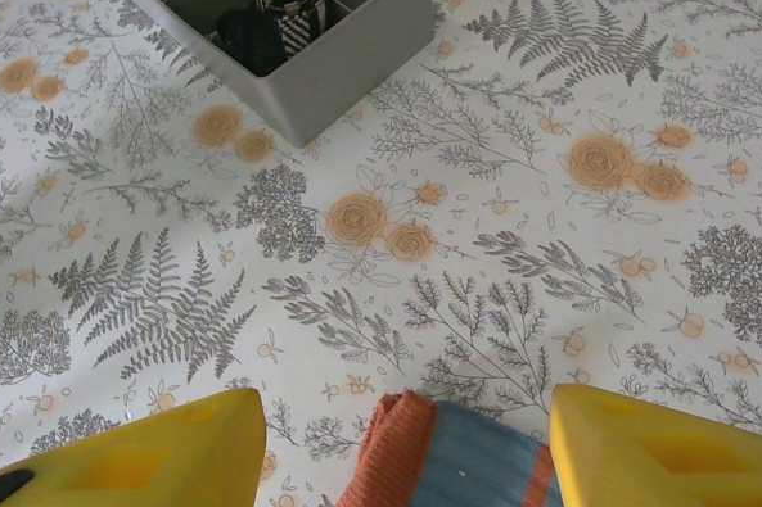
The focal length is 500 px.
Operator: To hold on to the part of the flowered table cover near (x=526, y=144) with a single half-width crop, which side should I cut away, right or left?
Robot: left
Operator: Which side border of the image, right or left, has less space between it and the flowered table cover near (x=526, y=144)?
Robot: right
